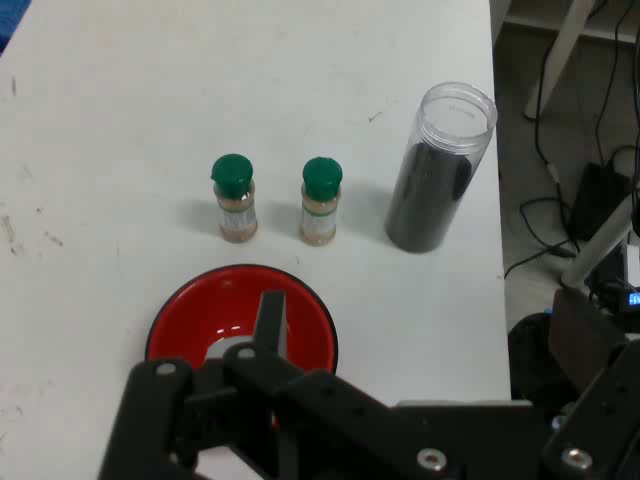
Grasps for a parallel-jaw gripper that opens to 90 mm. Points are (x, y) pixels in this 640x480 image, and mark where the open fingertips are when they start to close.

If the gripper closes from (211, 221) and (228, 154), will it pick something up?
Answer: Yes

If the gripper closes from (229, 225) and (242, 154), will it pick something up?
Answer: Yes

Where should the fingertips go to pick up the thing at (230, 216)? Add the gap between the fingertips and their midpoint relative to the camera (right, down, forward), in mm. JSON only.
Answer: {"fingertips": [[202, 191], [265, 185]], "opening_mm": 58, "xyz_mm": [-80, -47, 560]}

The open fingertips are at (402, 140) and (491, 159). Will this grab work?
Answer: Yes

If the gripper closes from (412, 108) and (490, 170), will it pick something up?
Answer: Yes

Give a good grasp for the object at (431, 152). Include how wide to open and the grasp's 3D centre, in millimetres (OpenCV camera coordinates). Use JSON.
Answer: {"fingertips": [[401, 122], [497, 153]], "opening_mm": 83, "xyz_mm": [108, -85, 509]}

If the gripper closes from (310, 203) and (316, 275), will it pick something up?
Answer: No

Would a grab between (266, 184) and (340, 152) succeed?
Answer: No

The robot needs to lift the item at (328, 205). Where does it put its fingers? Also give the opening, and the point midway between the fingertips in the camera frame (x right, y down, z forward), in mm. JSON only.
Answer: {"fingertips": [[290, 188], [352, 194]], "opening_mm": 58, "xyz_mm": [1, -45, 563]}

